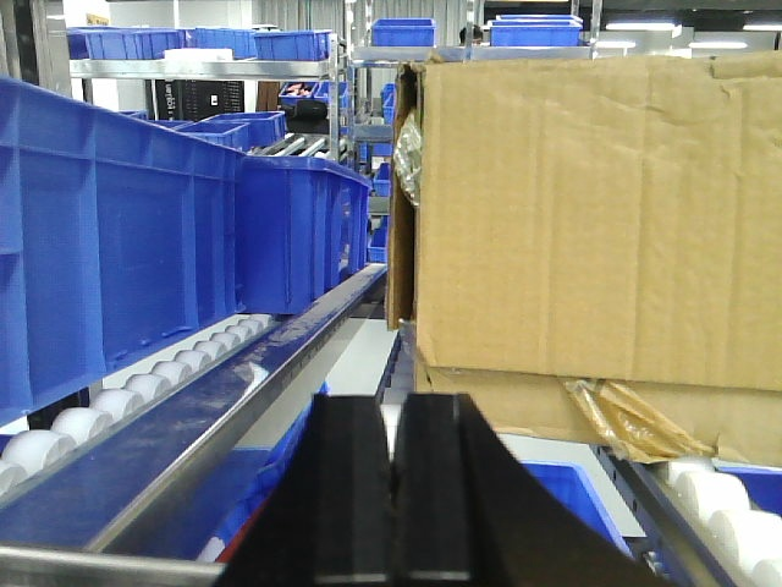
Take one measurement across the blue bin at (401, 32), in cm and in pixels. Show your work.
Actual size ≈ 24.5 cm
Edge pixels: (372, 32), (434, 32)
Apparent size = 434 - 372 = 62 px
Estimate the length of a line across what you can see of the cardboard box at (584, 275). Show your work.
Actual size ≈ 19.0 cm
Edge pixels: (584, 60), (584, 440)
Apparent size = 440 - 60 = 380 px
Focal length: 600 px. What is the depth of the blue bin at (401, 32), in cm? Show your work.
Depth = focal length * actual size / apparent size = 600 * 24.5 / 62 = 237.1 cm
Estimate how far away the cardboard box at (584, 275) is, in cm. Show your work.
Depth = focal length * actual size / apparent size = 600 * 19.0 / 380 = 30.0 cm
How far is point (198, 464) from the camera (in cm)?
23.6
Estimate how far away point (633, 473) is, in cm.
33.1
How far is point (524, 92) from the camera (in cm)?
29.8
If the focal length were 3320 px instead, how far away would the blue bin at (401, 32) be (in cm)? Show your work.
Depth = focal length * actual size / apparent size = 3320 * 24.5 / 62 = 1311.9 cm
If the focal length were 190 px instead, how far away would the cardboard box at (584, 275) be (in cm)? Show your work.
Depth = focal length * actual size / apparent size = 190 * 19.0 / 380 = 9.5 cm
